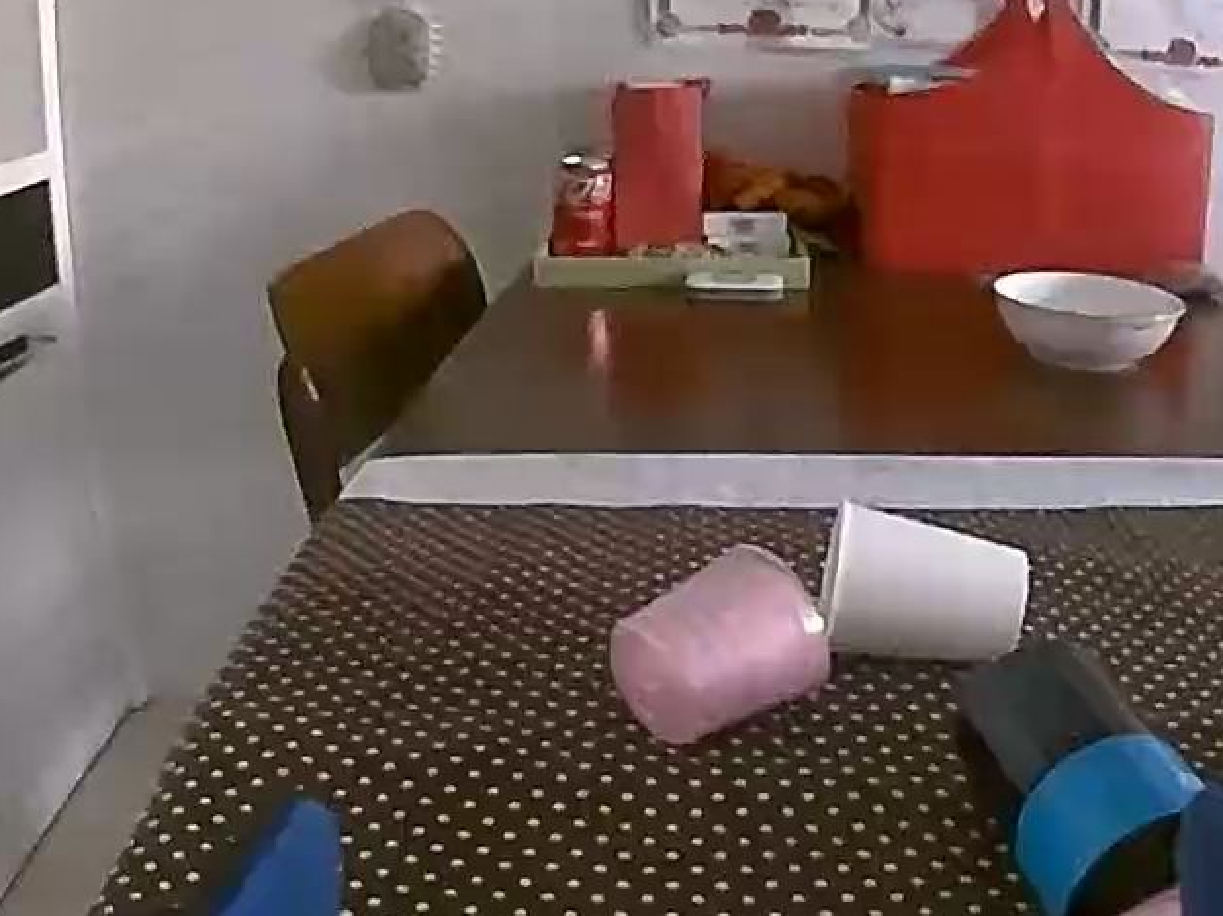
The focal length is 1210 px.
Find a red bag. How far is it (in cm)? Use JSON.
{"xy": [1028, 175], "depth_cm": 131.8}
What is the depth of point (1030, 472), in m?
0.775
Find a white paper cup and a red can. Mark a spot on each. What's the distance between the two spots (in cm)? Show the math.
White paper cup: pixel (924, 586), depth ≈ 53.0 cm
Red can: pixel (582, 204), depth ≈ 133.4 cm
Gap across the image ≈ 44.7 cm
Depth gap = 133.4 − 53.0 = 80.4 cm
Total distance = √(gap across the image² + depth gap²) = √(44.7² + 80.4²) = 92.0 cm
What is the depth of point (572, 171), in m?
1.336
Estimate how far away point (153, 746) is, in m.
1.698
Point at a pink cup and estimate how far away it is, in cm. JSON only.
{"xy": [715, 644], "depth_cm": 47.5}
